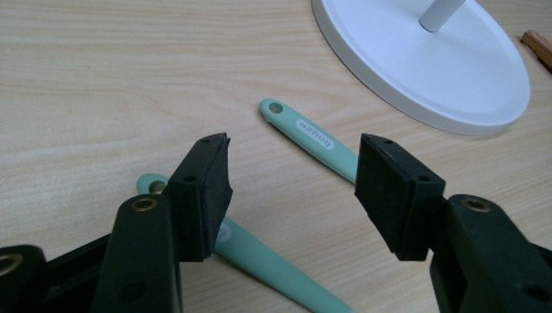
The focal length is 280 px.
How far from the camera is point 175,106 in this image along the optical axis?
14.7 centimetres

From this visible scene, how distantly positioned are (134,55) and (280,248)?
0.128 metres

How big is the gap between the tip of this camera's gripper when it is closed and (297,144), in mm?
48

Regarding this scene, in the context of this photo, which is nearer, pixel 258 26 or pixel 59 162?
pixel 59 162

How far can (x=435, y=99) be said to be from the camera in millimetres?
199

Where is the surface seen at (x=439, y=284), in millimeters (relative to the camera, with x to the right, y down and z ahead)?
(42, 33, 72)

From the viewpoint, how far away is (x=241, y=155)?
0.476 ft

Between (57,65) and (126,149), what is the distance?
0.188 ft

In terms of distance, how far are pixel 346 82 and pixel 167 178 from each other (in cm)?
13.4

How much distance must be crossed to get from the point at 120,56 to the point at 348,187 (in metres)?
0.142

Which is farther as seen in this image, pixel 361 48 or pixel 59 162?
pixel 361 48

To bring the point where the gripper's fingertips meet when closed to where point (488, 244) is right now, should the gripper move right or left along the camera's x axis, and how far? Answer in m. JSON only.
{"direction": "right", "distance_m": 0.035}

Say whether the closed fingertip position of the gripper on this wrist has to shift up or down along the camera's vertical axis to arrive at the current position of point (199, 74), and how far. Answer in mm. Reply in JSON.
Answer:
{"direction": "up", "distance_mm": 48}

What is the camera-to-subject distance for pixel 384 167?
0.090 m

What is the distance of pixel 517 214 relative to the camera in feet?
0.612

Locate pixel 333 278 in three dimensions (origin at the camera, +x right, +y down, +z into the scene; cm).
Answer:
(2.7, 5.6, 13.1)

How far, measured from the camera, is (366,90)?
0.197 metres

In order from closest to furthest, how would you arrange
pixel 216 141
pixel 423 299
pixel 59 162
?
1. pixel 216 141
2. pixel 59 162
3. pixel 423 299

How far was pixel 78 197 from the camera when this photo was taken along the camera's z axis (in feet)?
0.376

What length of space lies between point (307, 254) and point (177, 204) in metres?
0.078

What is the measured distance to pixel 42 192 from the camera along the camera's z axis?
112 millimetres

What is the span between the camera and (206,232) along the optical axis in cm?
7.8

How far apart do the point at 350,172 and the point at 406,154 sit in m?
0.064

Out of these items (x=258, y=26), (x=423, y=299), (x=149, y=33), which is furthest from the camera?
(x=258, y=26)

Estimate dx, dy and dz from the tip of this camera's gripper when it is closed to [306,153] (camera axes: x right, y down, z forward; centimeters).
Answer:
(0.7, -0.4, 4.6)

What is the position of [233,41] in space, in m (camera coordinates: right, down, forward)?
(-0.027, -0.074, 0.181)

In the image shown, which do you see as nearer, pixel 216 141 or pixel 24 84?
pixel 216 141
